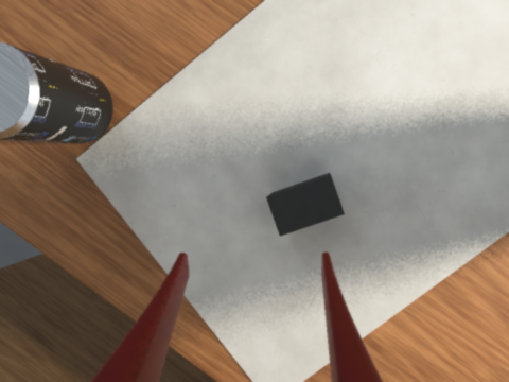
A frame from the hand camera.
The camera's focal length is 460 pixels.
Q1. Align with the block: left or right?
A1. Right

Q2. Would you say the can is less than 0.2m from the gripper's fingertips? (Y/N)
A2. N

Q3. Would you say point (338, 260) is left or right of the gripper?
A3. Right

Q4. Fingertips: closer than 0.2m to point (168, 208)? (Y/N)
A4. N

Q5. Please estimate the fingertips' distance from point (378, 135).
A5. Approx. 0.306m

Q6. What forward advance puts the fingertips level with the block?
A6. Approx. 0.219m

